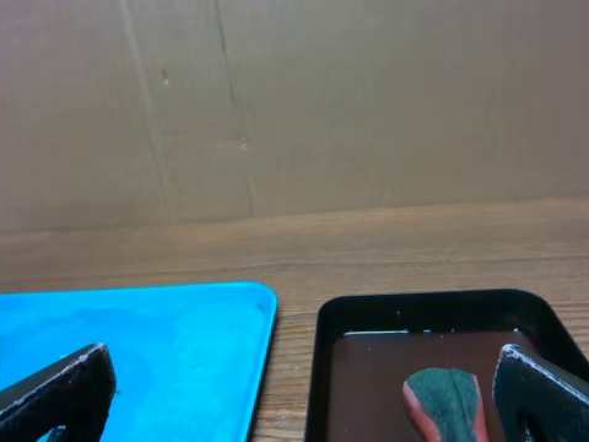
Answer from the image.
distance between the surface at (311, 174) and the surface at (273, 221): 9.6 cm
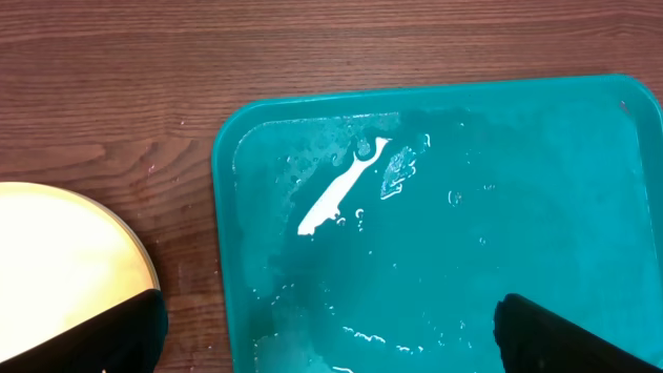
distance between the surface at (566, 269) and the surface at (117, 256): 37.9 cm
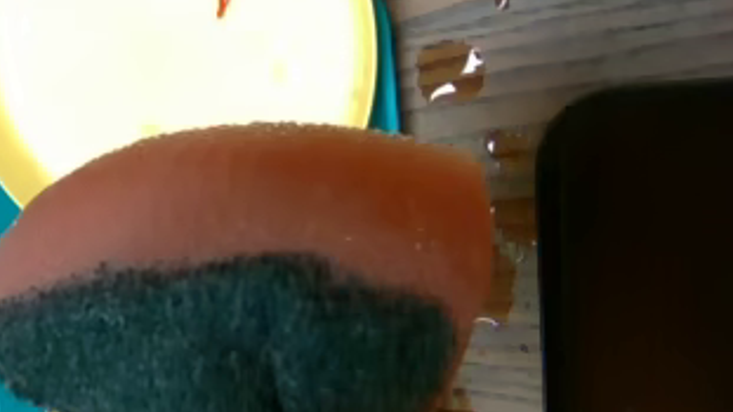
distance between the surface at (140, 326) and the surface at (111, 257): 0.7 cm
